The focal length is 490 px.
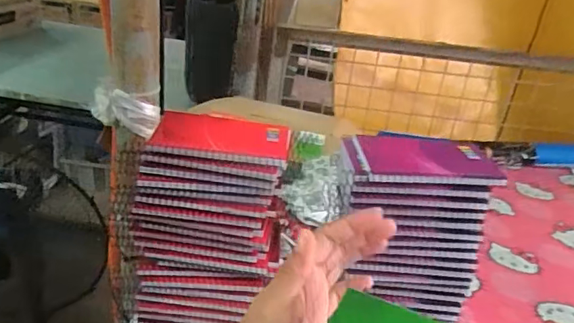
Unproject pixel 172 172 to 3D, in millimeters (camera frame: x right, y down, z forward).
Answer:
(-109, 10, 463)

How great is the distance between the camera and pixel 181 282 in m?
0.522

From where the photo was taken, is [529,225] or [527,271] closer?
[527,271]

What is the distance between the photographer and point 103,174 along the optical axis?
2028mm

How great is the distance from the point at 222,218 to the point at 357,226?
0.589 ft

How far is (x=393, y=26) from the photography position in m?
1.356

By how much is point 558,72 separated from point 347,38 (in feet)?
1.644

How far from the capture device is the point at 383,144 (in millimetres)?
515

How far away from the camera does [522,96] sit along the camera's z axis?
1246 millimetres

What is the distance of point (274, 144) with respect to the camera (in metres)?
0.485

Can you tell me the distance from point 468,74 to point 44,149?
166.8 cm

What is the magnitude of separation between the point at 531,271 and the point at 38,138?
188.3 centimetres

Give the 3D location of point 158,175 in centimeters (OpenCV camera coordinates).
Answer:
(-12.3, 1.4, 46.4)

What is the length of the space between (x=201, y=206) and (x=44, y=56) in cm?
153.9

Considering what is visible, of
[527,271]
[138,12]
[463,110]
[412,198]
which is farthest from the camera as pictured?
[463,110]

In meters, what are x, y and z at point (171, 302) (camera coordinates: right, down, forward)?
(-0.127, 0.155, 0.530)

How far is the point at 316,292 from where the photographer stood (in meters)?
0.336

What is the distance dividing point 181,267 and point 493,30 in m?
1.555

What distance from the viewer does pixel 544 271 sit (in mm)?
836

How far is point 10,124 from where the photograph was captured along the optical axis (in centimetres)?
200.0

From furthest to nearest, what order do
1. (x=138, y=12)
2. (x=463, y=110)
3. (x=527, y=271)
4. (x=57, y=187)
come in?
(x=57, y=187) > (x=463, y=110) > (x=527, y=271) > (x=138, y=12)

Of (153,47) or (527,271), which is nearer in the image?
(153,47)

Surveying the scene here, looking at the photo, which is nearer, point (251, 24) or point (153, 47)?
point (153, 47)
